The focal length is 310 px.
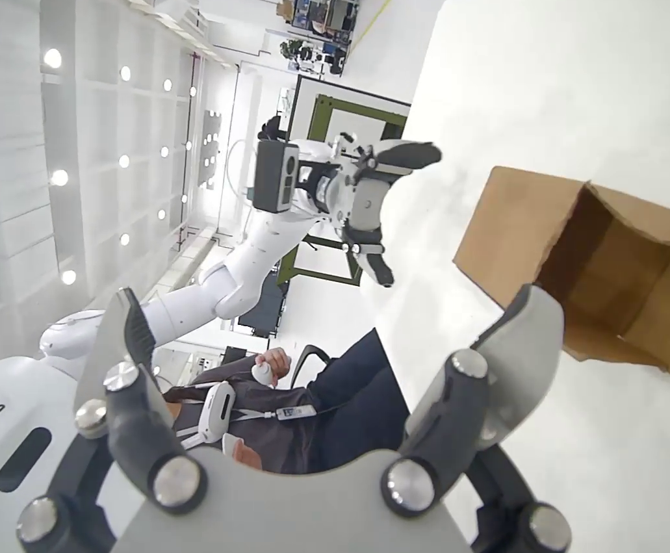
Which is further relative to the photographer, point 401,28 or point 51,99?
point 51,99

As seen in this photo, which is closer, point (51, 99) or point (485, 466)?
point (485, 466)

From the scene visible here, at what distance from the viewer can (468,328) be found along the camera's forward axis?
1.173 ft

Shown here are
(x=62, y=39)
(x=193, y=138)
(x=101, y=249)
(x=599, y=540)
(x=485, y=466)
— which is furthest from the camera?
(x=193, y=138)

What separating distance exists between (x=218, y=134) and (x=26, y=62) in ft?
11.572

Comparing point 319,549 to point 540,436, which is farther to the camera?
point 540,436

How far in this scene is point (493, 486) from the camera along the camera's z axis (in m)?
0.081

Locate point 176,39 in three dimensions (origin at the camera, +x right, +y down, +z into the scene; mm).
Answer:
(-3174, -4769, 5543)

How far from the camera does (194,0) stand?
14.702ft

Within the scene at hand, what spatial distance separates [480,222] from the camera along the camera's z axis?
23.3 cm

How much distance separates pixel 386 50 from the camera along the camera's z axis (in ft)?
10.115

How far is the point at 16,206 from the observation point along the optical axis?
335.9cm

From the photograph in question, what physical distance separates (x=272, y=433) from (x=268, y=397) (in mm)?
101

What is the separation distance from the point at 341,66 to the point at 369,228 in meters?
5.734

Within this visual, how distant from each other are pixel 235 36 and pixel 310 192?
715.6 cm

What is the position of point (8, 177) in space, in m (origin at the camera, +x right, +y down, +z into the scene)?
(-4.023, -1.220, 3.191)

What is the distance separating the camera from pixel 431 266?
45.9cm

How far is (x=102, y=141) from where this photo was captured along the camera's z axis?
4446 mm

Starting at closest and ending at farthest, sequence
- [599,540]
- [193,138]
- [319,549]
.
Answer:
1. [319,549]
2. [599,540]
3. [193,138]

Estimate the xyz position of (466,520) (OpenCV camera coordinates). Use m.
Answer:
(0.129, 0.240, 0.309)

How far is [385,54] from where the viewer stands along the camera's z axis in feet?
10.151

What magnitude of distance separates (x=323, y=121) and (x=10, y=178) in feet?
15.188

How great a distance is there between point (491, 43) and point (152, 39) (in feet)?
22.908
